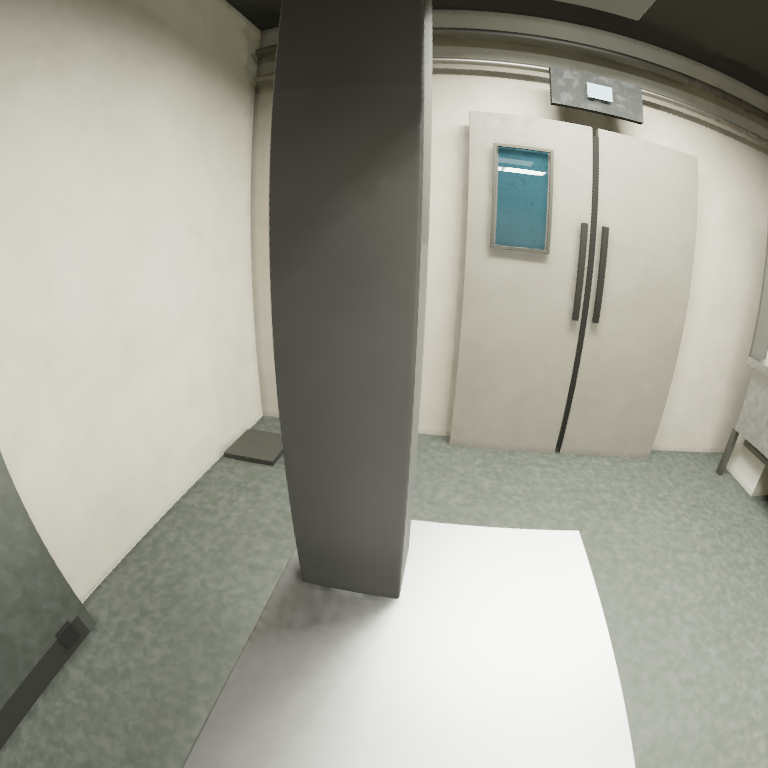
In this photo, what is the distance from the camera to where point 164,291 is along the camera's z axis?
1.667 m

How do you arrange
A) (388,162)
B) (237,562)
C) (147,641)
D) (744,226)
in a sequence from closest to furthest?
(388,162) < (147,641) < (237,562) < (744,226)

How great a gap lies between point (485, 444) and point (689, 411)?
169.8cm

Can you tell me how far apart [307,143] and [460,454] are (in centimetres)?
244.9

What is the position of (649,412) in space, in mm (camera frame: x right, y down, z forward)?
(1872, 201, 2226)

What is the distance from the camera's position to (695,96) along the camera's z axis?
4.774 feet

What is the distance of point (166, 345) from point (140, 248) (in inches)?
20.64

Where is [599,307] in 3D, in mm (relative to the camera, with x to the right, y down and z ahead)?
(1313, -466, 2031)

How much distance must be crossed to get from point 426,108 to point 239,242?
8.194ft

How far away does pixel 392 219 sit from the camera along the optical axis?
170 mm

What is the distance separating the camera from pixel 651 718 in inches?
28.08

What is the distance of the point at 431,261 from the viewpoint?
2297mm

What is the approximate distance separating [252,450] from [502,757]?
2.426m

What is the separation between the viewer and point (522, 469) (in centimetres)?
229.5

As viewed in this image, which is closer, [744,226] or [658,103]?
[658,103]

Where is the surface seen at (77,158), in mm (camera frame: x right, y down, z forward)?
(-1191, -876, 948)

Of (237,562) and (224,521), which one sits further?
(224,521)

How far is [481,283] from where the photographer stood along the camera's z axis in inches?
85.29

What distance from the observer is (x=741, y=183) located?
1593 mm

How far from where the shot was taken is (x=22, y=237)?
2.673ft

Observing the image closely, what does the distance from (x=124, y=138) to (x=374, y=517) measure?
1866 mm

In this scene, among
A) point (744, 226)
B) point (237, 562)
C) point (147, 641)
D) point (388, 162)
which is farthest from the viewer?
point (744, 226)
